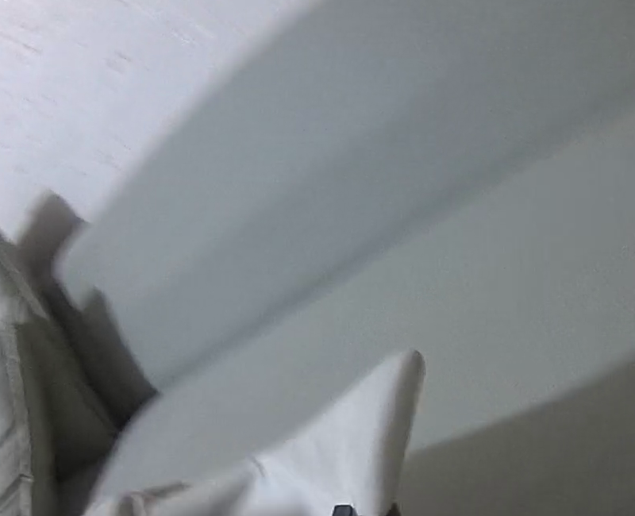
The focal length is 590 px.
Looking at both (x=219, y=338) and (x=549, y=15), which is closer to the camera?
(x=549, y=15)

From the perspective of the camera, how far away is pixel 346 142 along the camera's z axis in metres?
0.594

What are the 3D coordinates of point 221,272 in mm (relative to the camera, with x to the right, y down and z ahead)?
(-117, 16, 713)

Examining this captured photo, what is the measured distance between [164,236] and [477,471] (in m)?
0.568

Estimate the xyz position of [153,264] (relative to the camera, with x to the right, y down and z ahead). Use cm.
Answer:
(-21.6, 0.4, 76.2)

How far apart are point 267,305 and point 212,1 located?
1.294ft

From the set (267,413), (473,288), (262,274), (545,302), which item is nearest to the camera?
(545,302)

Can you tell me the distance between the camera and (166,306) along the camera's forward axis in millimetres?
770

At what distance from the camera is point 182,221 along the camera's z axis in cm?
72.0

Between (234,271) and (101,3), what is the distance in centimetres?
42.8

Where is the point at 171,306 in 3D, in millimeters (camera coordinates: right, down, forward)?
(-194, 60, 766)

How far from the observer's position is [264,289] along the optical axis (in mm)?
688

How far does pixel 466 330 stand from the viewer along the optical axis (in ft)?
1.161

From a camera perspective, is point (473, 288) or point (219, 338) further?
point (219, 338)

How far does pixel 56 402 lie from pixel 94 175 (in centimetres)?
35.5

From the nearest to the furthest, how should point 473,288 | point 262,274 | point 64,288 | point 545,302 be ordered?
point 545,302 → point 473,288 → point 262,274 → point 64,288

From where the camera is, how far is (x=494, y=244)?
15.97 inches

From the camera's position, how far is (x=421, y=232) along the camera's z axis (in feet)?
1.671

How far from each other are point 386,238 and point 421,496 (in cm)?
31.8

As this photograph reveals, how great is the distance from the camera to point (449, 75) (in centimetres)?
52.9

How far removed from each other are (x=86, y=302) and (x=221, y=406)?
40.7cm

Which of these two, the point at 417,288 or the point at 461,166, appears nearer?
the point at 417,288

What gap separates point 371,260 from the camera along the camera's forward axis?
0.546 meters
